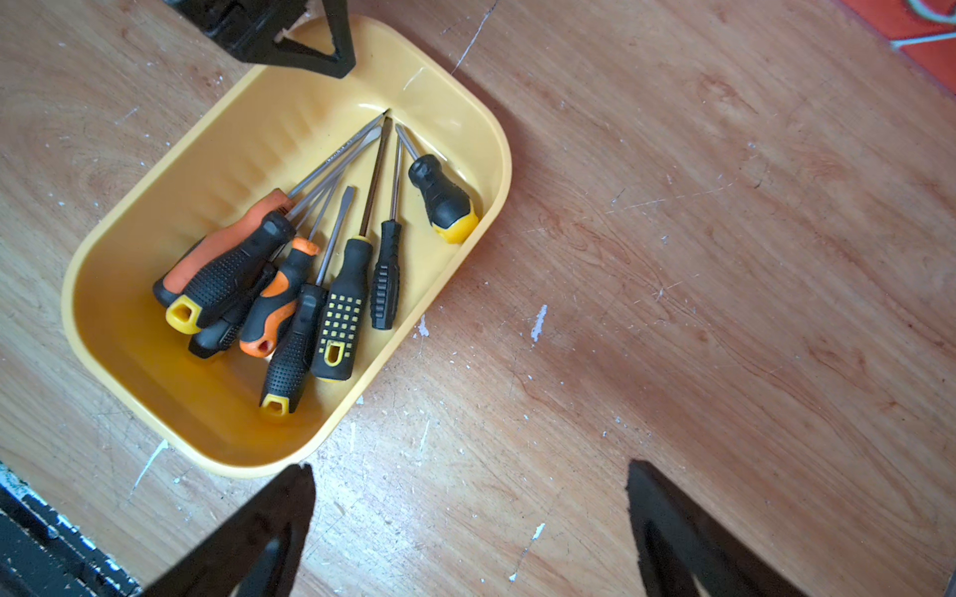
**What's the remaining forward stroke to the stubby black-and-yellow screwdriver located at (444, 201)? In mm, please.**
179 millimetres along the approach axis.

**How far ahead of the fingertips, in the direction they point, is the shallow yellow plastic storage box located at (221, 140)? In mm, please.**
Around 167 millimetres to go.

**How far is the stubby black-and-yellow screwdriver located at (444, 201) laterally from where the fingertips are? In mm, please.**
20 millimetres left to line up with the stubby black-and-yellow screwdriver located at (444, 201).

